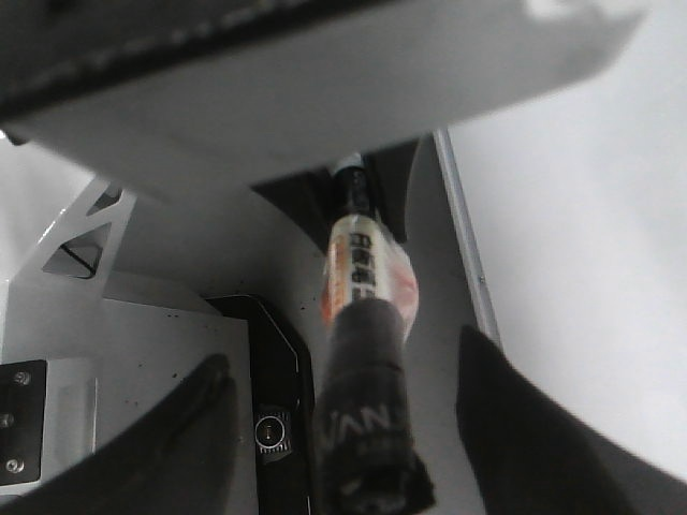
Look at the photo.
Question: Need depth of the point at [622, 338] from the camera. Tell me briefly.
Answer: Measured from the camera, the point at [622, 338] is 33.0 cm away.

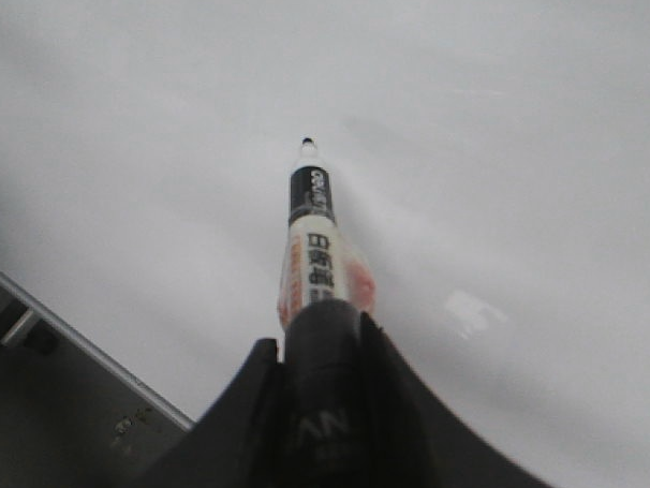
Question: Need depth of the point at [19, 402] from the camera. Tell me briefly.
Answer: Measured from the camera, the point at [19, 402] is 115.6 cm away.

